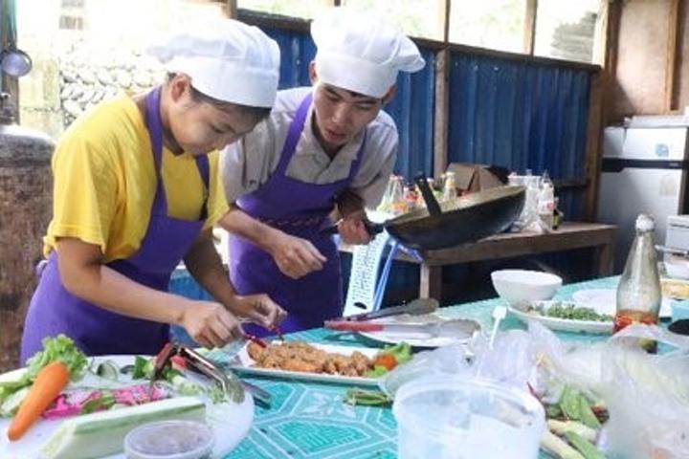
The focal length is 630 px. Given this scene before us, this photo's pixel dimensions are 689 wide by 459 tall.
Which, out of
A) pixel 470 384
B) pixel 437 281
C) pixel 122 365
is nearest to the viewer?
pixel 470 384

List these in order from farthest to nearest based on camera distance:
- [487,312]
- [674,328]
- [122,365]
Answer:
[487,312] → [674,328] → [122,365]

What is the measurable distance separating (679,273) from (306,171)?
1.45 metres

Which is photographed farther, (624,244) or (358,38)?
(624,244)

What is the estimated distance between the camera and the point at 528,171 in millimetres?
5539

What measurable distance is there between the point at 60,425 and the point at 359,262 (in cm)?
292

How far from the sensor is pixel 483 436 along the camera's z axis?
0.79 metres

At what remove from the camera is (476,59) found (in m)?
5.07

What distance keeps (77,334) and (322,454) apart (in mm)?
797

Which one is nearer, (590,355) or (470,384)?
(470,384)

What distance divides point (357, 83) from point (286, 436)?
1.14 meters

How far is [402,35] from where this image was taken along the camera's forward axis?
80.7 inches

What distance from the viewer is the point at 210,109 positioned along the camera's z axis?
1397 mm

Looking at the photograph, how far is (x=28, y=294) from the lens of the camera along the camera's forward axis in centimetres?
279

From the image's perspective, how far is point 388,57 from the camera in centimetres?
195

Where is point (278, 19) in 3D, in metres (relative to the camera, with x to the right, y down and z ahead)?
(-0.40, -1.29, 3.91)

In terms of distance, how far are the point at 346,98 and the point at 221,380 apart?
1.04 meters

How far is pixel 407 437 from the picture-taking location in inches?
33.5

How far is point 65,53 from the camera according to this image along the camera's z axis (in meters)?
3.41

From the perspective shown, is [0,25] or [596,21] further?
[596,21]

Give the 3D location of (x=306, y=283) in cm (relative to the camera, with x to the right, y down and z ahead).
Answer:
(-13, 19, 225)

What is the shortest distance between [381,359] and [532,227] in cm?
362

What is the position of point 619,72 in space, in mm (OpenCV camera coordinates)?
(2713, -1553, 6262)
